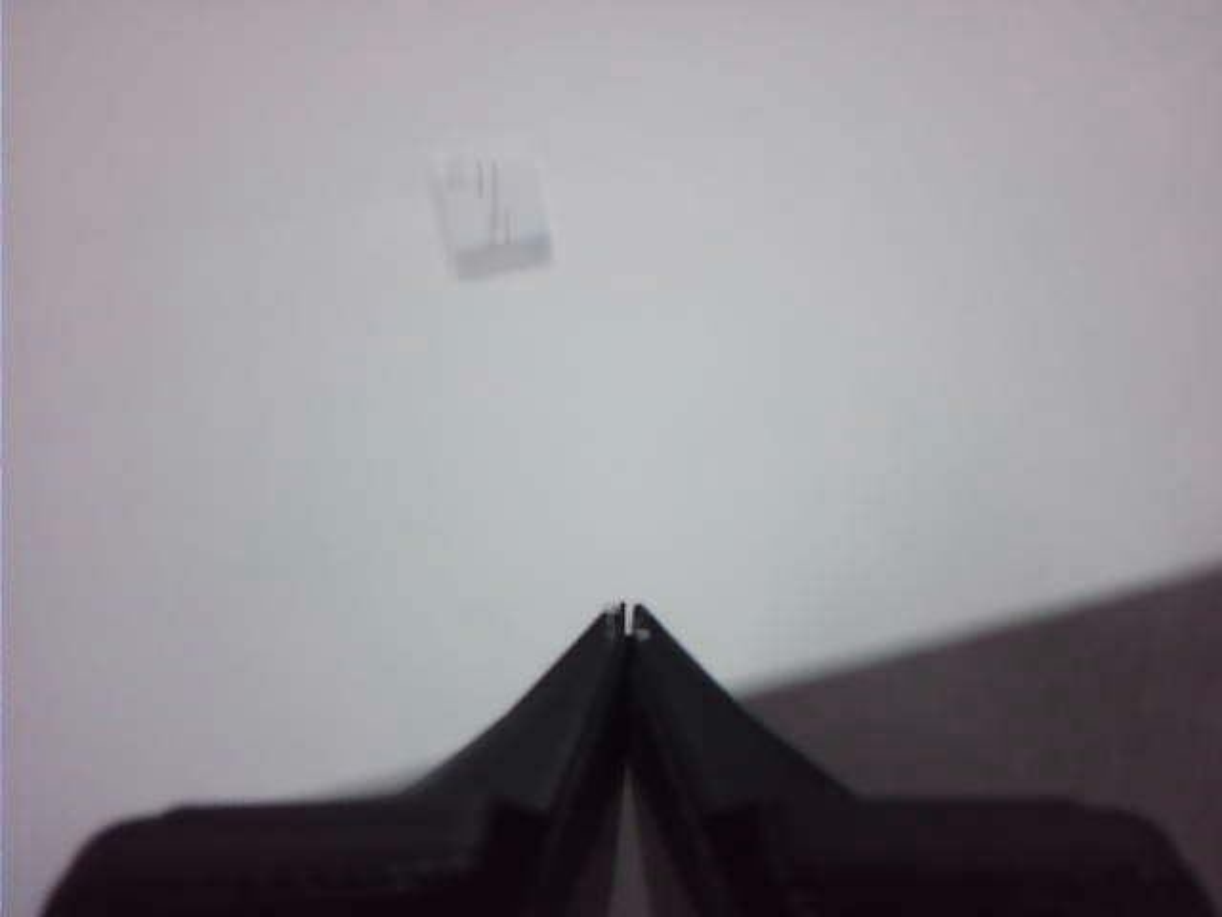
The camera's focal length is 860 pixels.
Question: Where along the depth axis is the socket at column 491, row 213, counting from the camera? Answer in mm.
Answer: It's roughly 750 mm from the lens.

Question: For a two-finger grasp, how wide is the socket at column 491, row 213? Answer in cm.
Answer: 9.2 cm wide.

